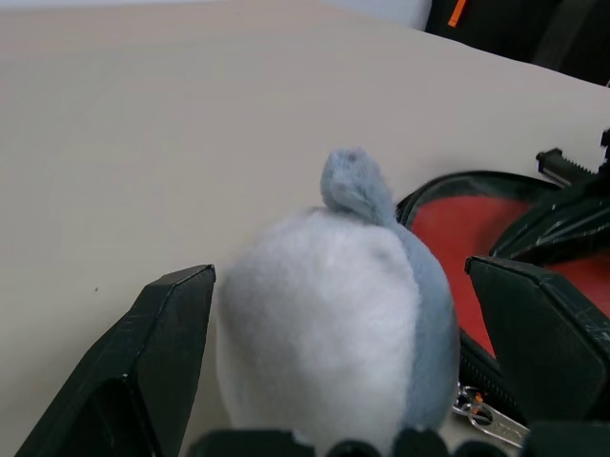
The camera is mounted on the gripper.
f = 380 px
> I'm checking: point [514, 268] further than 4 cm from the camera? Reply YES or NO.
YES
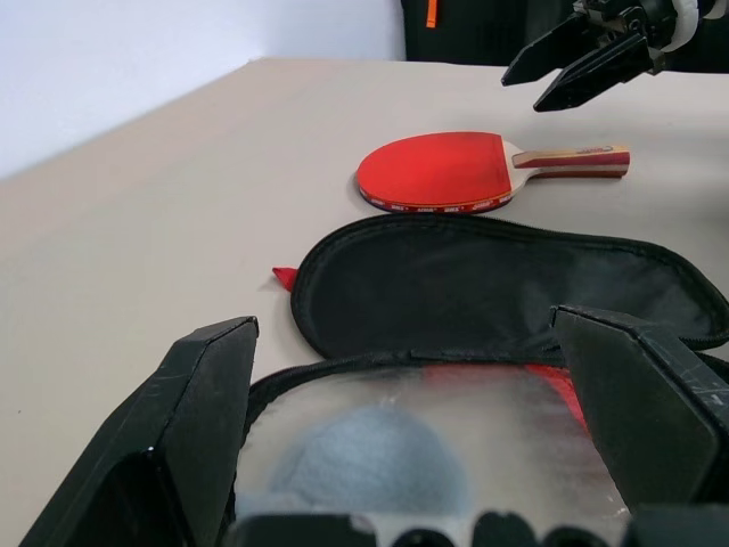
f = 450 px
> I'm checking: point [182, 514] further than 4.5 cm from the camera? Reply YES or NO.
YES
